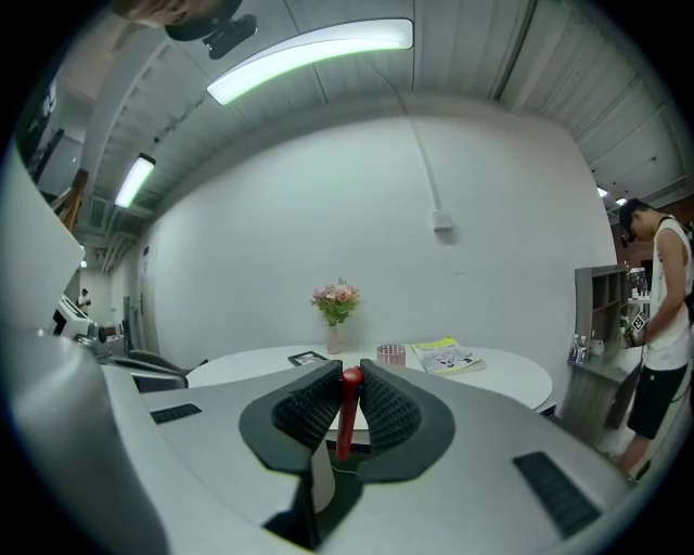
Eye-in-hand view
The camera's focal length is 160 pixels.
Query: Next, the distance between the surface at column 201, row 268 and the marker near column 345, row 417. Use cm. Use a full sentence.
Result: The estimated distance from the marker near column 345, row 417 to the surface at column 201, row 268 is 161.8 cm.
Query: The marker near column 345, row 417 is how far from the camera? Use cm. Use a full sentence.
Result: The marker near column 345, row 417 appears at a camera distance of 9.5 cm.
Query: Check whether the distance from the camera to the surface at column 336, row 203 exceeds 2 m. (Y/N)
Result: N
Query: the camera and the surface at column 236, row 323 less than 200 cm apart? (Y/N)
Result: Y
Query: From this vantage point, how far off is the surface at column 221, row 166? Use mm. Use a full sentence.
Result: The surface at column 221, row 166 has a depth from the camera of 1193 mm.
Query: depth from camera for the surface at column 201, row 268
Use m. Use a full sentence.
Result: The surface at column 201, row 268 lies at roughly 1.108 m from the camera.
